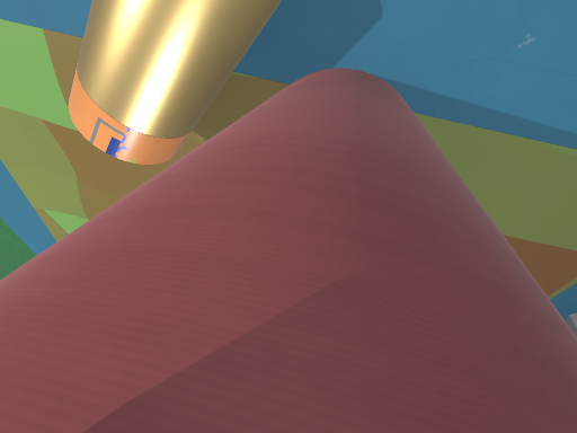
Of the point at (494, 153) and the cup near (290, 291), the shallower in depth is the cup near (290, 291).
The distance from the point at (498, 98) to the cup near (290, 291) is 9.5 centimetres.
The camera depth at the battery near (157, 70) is 6.1 centimetres.
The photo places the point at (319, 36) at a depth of 7.7 centimetres.
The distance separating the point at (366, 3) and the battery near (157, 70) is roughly 5.5 centimetres.
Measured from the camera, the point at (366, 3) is 7.0 centimetres away.
